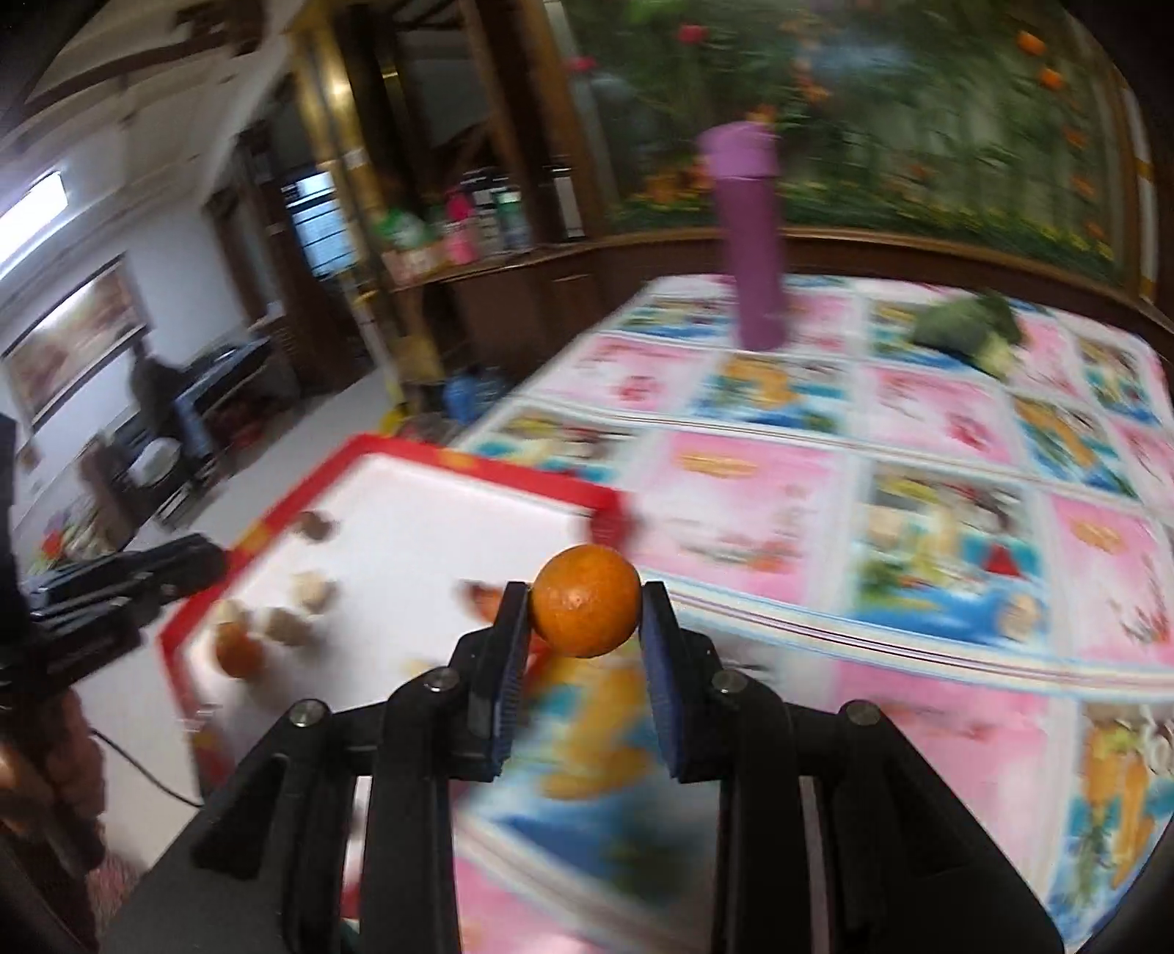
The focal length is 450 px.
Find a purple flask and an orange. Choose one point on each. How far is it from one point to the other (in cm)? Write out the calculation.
Purple flask: pixel (739, 150), depth: about 28.8 cm
Orange: pixel (585, 597), depth: about 10.8 cm
Gap across the image: about 33.6 cm
Depth gap = 28.8 - 10.8 = 18.0 cm
Straight-line distance = sqrt(gap across the image^2 + depth gap^2) = sqrt(33.6^2 + 18.0^2) = 38.1 cm
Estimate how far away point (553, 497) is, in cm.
27.8
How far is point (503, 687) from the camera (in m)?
0.078
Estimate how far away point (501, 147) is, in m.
1.233
